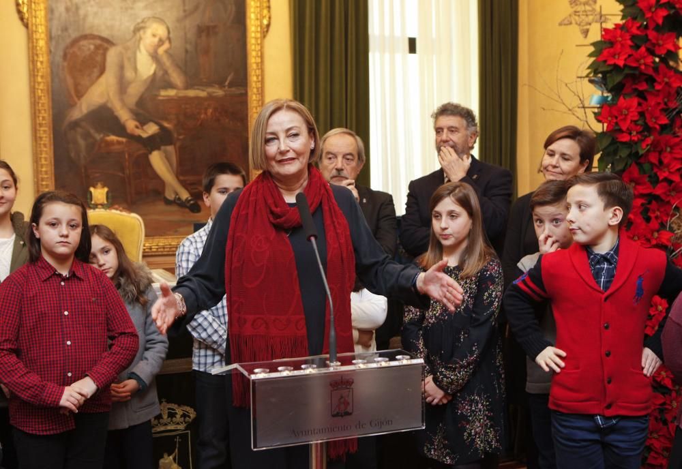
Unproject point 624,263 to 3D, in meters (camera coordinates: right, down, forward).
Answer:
(1.00, 0.10, 2.71)

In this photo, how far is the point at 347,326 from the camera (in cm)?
238

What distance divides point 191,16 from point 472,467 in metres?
5.67

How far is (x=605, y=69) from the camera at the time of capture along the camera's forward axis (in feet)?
10.8

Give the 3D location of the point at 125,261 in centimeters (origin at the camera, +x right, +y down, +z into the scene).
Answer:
(-96, 12, 341)

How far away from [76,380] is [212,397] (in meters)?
0.56

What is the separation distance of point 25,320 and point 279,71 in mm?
5377

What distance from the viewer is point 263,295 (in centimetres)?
232

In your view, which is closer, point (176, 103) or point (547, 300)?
point (547, 300)

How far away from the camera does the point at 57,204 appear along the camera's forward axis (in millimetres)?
3008

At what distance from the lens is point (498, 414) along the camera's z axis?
10.4 ft

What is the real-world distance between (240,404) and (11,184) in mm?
1818

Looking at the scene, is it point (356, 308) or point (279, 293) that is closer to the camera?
point (279, 293)

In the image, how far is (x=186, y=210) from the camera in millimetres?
7543

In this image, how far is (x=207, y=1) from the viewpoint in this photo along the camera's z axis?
7.52 m

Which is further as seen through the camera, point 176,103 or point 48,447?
point 176,103

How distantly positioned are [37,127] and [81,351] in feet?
15.4

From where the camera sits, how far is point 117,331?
3.02m

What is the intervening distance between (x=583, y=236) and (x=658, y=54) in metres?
1.02

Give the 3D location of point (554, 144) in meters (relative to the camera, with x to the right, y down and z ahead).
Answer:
(1.08, -0.45, 3.86)

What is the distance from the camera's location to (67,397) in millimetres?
2777

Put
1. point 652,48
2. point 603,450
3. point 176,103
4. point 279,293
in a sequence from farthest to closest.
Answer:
point 176,103 → point 652,48 → point 603,450 → point 279,293

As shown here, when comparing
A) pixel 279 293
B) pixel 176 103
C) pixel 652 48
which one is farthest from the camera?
pixel 176 103
